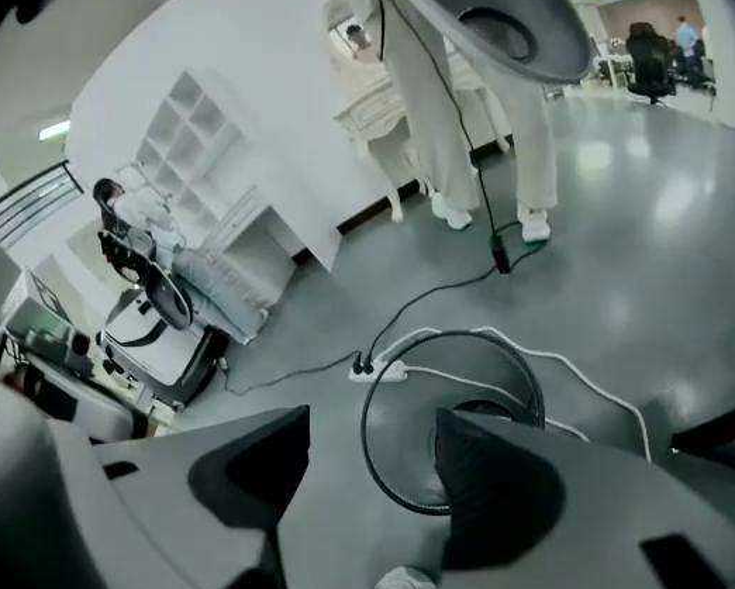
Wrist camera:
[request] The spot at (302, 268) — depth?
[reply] 190.0 cm
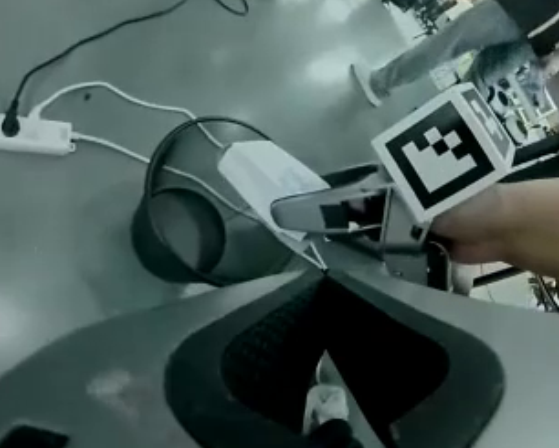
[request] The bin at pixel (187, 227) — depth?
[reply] 56.4 cm
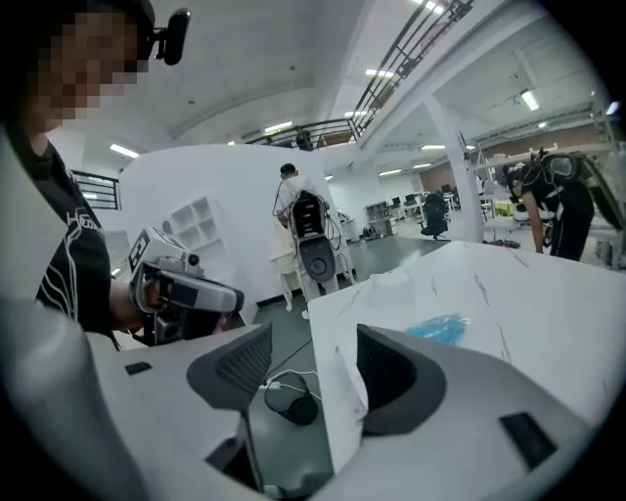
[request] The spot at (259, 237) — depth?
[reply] 209.3 cm
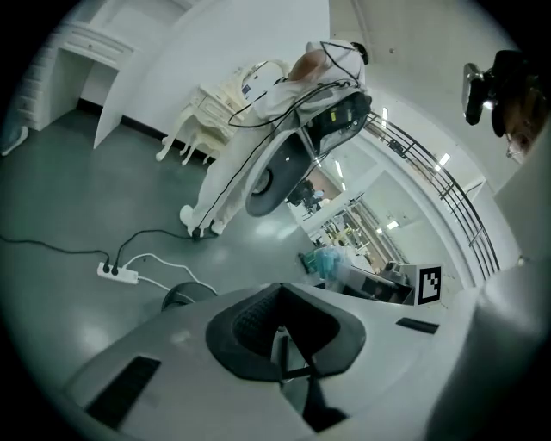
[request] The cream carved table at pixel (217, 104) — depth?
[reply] 80.0 cm
